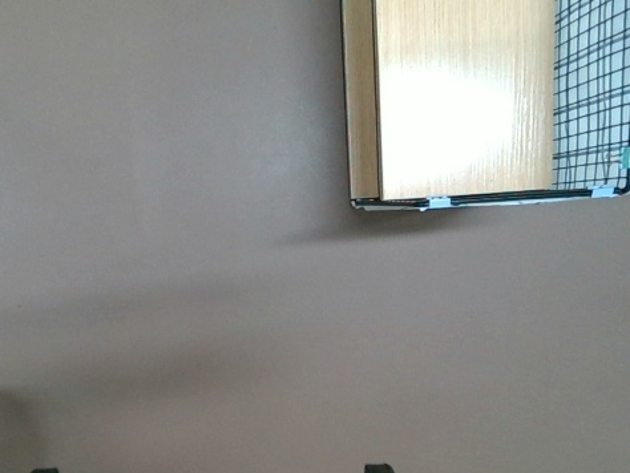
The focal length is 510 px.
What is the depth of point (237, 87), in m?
0.59
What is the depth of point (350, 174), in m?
0.60
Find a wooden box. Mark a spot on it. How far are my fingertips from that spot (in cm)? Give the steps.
Where the fingertips would meet: at (218, 461), depth ~ 15.5 cm
Wooden box: at (471, 85), depth ~ 44.6 cm
Forward = object depth - fingertip depth = 44.6 - 15.5 = 29.1 cm
Right of the fingertips ~ 20.3 cm
Down from the fingertips ~ -22.9 cm
Straight-line distance = sqrt(forward**2 + right**2 + down**2) = sqrt(29.1**2 + 20.3**2 + (-22.9)**2) = 42.2 cm
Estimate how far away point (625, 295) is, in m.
0.63
